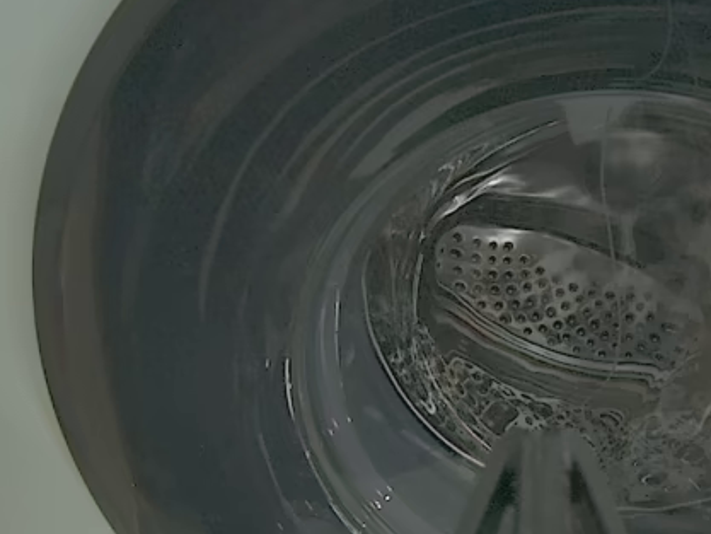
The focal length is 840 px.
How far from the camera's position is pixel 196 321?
16.50 inches

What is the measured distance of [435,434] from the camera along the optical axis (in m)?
0.44

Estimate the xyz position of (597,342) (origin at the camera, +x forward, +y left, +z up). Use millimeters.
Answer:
(421, -124, -37)

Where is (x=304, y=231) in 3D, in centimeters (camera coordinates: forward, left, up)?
(39.2, 2.1, 1.5)

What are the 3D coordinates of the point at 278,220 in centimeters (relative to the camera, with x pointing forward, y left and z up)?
(39.1, 3.2, 1.9)

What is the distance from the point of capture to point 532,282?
414mm

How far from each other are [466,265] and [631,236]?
80 millimetres

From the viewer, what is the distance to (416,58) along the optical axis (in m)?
0.34

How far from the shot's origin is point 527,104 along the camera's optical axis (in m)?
0.35

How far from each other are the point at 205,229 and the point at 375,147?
0.285ft

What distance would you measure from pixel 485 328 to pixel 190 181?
154 millimetres

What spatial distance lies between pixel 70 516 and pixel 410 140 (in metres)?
0.35

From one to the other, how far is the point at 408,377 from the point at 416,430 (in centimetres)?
3.1

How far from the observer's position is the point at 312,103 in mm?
362

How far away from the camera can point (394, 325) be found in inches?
16.56

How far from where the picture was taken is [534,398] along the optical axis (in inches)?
17.50

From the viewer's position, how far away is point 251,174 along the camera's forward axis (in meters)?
0.38
